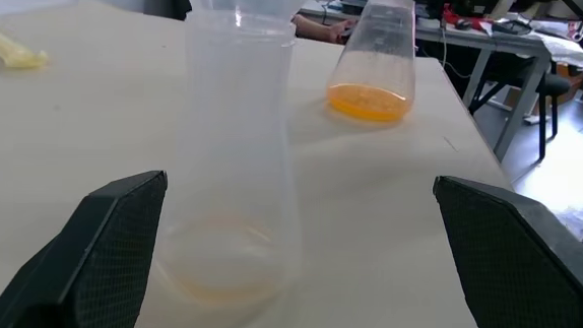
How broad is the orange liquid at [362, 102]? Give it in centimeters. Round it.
3 centimetres.

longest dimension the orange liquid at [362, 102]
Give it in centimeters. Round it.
9 centimetres.

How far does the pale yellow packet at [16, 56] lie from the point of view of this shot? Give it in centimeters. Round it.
44 centimetres.

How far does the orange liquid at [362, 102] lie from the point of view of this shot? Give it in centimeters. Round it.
41 centimetres.

